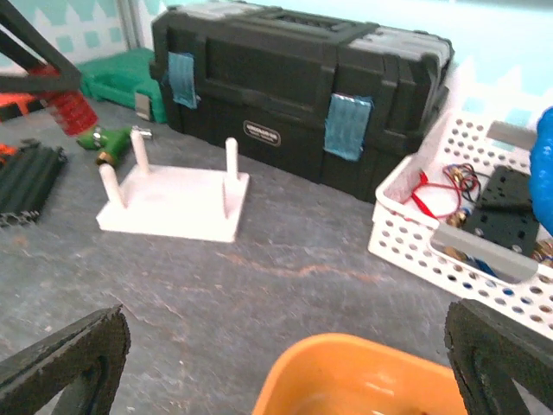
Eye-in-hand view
How far should I advance the hand so its fingertips are level with the orange tray at x=329, y=373? I need it in cm.
9.1 centimeters
Please find the distance between the white basket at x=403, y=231 and the gripper's fingertips. I need it in cm.
26.2 centimeters
Along the approach axis, how far is the large red spring ahead of the jaws? I need it in cm.
18.3 centimeters
You're looking through the wrist camera. How would you move to aim straight at the orange tray at x=329, y=373? I need it in cm.
right 3.7 centimeters, down 14.4 centimeters
